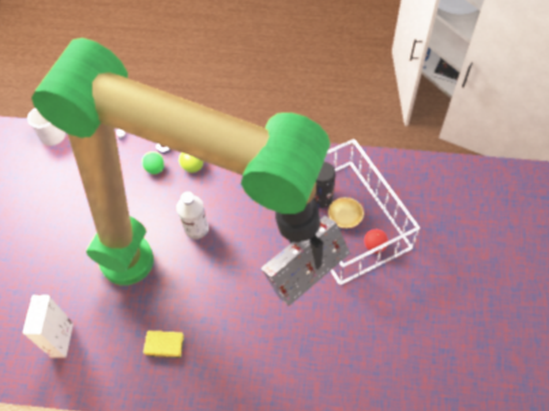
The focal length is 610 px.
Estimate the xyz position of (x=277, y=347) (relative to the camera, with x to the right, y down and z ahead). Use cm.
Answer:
(0.6, 35.3, 149.4)

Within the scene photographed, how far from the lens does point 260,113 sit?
8.954ft

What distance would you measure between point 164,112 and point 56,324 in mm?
736

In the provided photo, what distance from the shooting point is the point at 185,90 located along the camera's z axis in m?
2.813

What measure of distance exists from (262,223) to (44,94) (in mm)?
827

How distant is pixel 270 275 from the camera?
1.176 meters

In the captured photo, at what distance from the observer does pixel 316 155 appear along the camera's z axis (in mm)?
934

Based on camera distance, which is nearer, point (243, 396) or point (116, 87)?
point (116, 87)

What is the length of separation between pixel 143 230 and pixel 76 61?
0.642 meters

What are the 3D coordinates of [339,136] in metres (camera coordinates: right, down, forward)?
(0.283, -0.297, 2.649)

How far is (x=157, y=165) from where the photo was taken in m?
1.736

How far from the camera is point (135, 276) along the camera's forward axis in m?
1.573

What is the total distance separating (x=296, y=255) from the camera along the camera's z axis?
3.907 feet

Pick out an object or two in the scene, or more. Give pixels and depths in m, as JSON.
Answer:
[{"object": "jar", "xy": [324, 185], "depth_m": 1.602}, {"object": "box", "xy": [300, 263], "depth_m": 1.202}, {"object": "bowl", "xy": [346, 212], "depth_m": 1.687}]

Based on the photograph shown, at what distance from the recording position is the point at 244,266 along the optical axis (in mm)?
1616

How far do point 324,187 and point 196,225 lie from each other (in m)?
0.351
